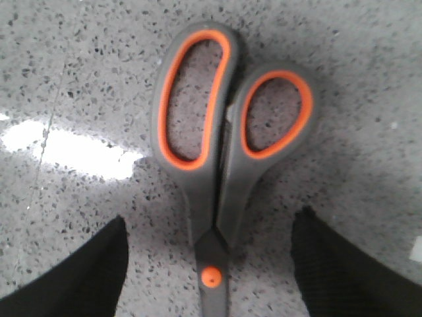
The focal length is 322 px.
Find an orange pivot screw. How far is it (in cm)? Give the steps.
Pixel: (211, 277)
Endpoints: (211, 266), (211, 287)
Size in pixels = 287 - 266 = 21 px
True size ≈ 1.1 cm
Depth = focal length × true size / size in pixels = 322 × 1.1 / 21 = 16.9 cm
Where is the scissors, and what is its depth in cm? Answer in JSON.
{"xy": [198, 192], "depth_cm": 15.9}
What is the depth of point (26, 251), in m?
0.162
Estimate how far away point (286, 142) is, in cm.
15.6
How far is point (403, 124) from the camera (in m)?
0.169
